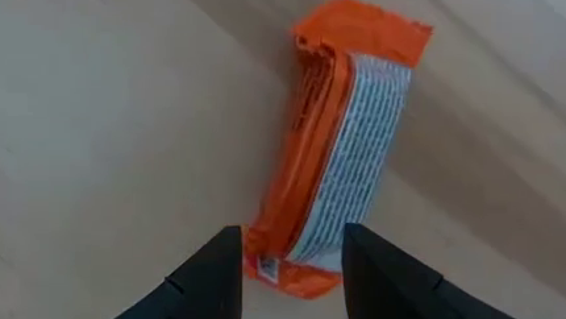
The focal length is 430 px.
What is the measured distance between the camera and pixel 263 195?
132 mm

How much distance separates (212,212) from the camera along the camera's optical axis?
0.426 ft

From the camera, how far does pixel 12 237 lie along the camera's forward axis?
12.1 cm

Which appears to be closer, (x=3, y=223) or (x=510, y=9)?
(x=3, y=223)

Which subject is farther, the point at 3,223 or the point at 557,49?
the point at 557,49

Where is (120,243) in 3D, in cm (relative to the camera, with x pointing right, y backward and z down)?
(-5.0, -12.6, 2.6)

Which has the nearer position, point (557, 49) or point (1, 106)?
point (1, 106)

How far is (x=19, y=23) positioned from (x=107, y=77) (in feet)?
0.099

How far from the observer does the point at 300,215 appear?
11.9cm

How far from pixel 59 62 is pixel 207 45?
4.4 cm

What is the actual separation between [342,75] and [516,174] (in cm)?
6.9

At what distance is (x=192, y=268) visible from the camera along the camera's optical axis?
78mm

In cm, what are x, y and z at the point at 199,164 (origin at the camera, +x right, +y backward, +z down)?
(-2.6, -12.9, 0.1)

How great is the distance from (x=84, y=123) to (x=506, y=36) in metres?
0.133

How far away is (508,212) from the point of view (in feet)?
0.471

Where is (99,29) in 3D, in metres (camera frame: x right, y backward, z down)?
(-0.055, -0.123, -0.039)

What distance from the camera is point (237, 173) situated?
130 millimetres

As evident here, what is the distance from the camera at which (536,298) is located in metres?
0.146

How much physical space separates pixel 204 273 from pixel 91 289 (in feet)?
0.226

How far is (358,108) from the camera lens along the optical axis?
0.393 ft
